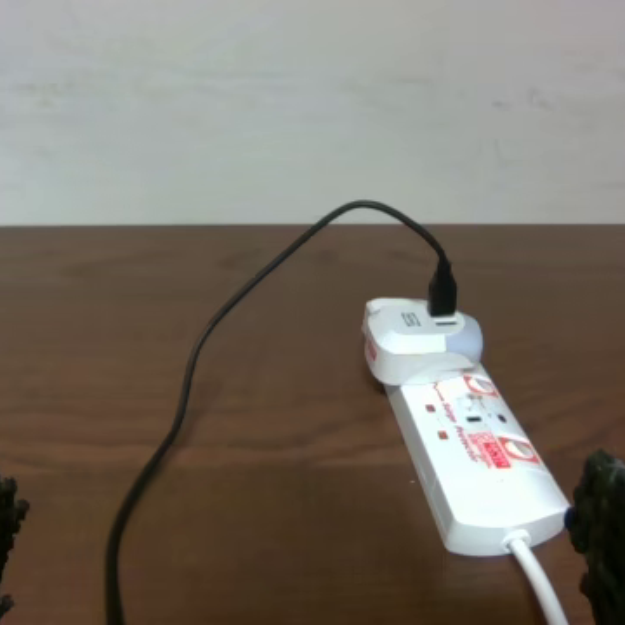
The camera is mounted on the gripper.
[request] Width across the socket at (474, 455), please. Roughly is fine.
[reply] 6 cm
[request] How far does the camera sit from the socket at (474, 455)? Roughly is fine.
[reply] 29 cm
